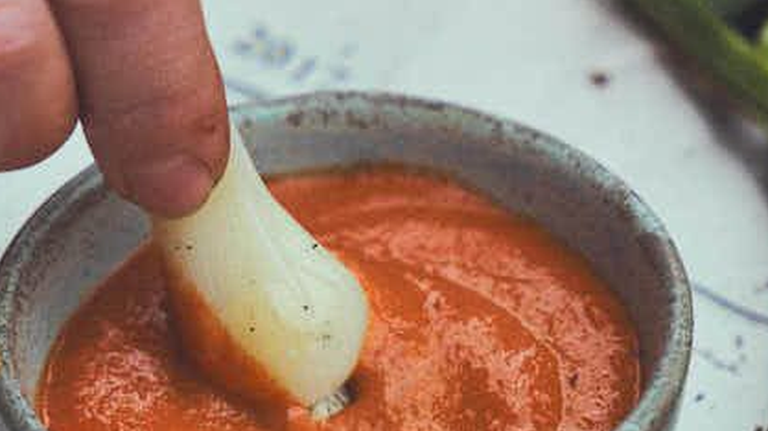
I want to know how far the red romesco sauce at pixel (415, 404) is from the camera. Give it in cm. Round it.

44 cm.

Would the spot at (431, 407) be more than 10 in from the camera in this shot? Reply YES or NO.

YES.

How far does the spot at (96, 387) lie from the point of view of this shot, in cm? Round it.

44 cm.

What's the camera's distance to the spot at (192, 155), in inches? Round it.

16 in.

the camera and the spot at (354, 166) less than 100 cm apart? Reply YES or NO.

YES.

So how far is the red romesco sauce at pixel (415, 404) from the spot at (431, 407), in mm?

3 mm.

